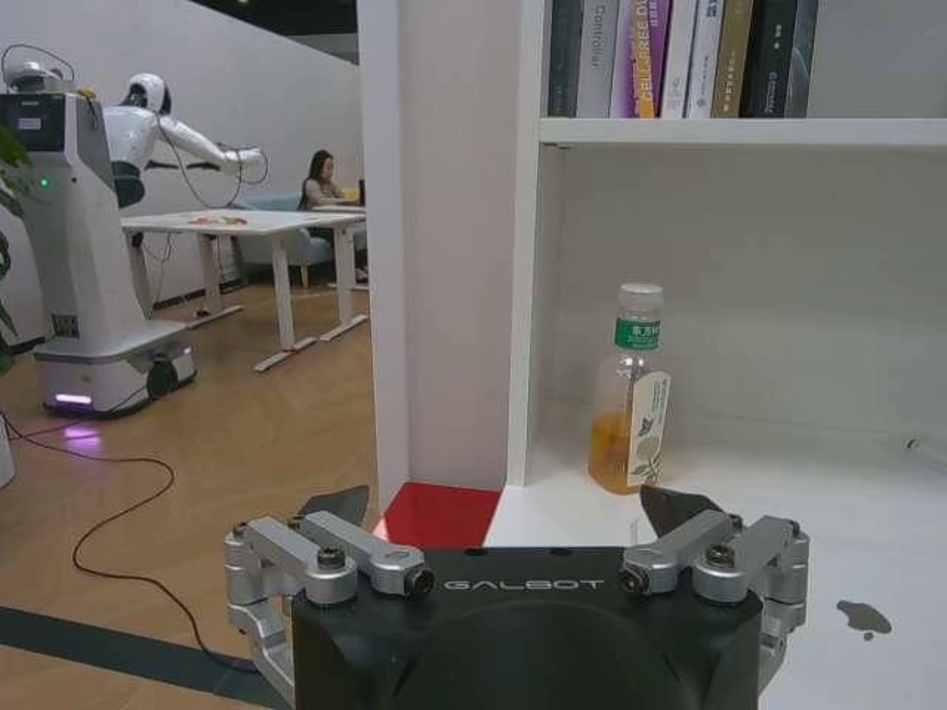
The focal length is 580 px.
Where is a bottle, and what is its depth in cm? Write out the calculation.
Pixel: (632, 388)
Edge pixels: (620, 493), (644, 285)
Span in pixels = sqrt((644 - 620)^2 + (493 - 285)^2) = 209 px
Real span: about 20.3 cm
Distance from the camera = focal length * real span / span in pixels = 580 * 20.3 / 209 = 56.3 cm
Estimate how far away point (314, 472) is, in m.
2.071
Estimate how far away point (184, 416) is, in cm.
249.7
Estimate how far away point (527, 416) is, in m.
0.558
